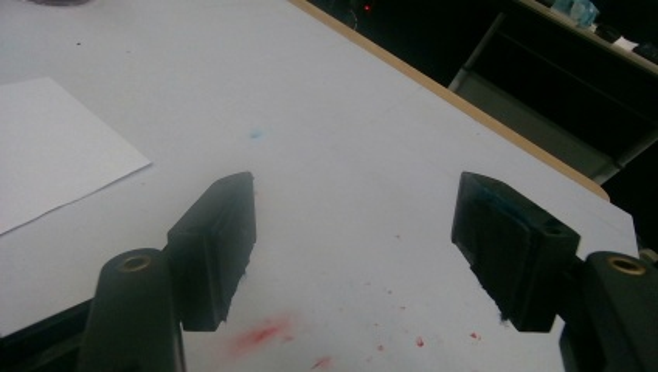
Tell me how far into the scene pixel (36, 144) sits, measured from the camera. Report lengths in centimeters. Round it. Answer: Depth: 19 cm.
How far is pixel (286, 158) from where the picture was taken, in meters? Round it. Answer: The camera is 0.25 m from pixel (286, 158).
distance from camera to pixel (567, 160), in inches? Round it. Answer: 62 in or so.
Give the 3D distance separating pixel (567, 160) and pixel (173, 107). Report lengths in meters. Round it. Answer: The distance is about 1.80 m.
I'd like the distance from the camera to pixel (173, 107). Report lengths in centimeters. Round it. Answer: Around 25 cm.
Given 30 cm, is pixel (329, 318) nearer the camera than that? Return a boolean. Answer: True
